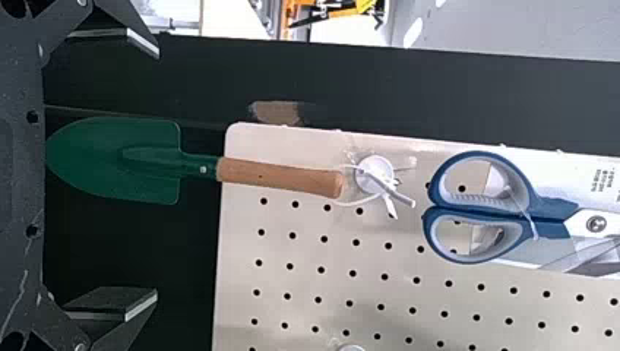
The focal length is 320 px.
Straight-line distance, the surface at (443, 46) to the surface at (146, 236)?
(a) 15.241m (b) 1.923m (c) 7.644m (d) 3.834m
(b) 1.923m

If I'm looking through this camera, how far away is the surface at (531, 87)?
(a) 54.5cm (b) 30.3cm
(b) 30.3cm

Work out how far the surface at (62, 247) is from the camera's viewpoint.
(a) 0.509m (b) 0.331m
(b) 0.331m

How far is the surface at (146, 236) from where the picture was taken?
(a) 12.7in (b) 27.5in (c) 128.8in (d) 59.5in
(a) 12.7in

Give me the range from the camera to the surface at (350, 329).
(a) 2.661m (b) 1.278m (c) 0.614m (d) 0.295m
(d) 0.295m

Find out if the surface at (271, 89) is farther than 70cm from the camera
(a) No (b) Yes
(a) No

